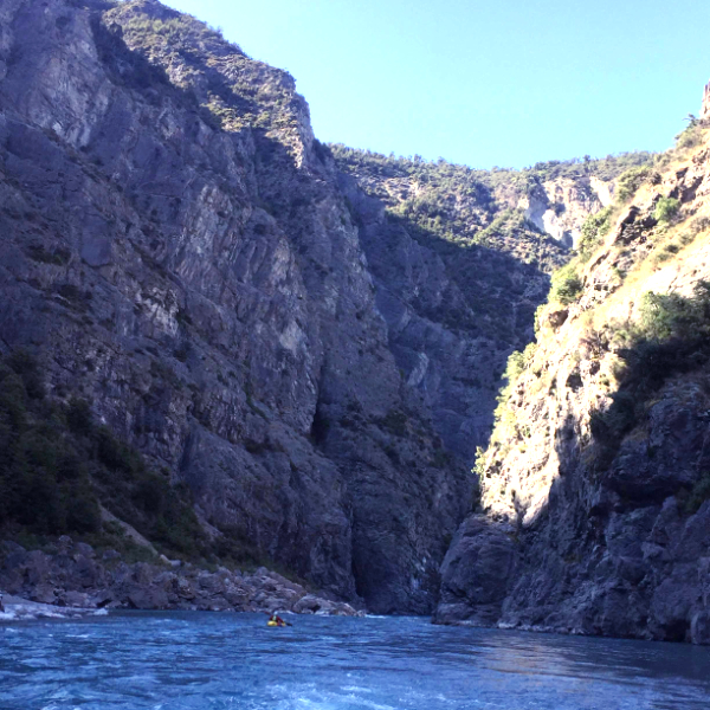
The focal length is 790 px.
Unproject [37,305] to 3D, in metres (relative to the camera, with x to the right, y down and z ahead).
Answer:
(-22.98, -3.55, 57.03)

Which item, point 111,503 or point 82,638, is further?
point 111,503

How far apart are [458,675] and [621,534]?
18.0m

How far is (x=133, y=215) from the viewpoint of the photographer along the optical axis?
77938 millimetres

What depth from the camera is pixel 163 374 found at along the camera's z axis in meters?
64.4

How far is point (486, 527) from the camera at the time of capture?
5294 cm

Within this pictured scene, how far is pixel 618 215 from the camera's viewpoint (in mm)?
54875

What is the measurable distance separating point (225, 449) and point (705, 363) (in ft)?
133

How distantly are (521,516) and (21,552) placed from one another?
29.8 meters

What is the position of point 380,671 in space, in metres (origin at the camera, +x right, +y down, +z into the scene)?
(0.72, 8.93, 22.23)

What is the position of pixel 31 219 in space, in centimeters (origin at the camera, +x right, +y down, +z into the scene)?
(-2577, -1079, 6278)

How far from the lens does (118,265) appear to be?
225 ft

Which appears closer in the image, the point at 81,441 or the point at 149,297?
the point at 81,441

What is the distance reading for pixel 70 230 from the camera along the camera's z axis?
67000mm

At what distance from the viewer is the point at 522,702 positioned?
17.5 meters

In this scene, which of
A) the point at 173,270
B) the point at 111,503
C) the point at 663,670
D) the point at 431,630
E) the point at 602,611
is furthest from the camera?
the point at 173,270

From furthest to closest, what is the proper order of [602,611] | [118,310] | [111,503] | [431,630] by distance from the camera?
[118,310]
[111,503]
[431,630]
[602,611]

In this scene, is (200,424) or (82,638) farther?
(200,424)

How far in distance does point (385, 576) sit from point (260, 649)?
165 feet

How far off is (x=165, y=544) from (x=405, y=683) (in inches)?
1442

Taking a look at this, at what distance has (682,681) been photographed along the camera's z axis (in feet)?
68.3

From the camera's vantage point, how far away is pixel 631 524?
37000 mm

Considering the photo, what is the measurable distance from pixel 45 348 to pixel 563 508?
36.5m
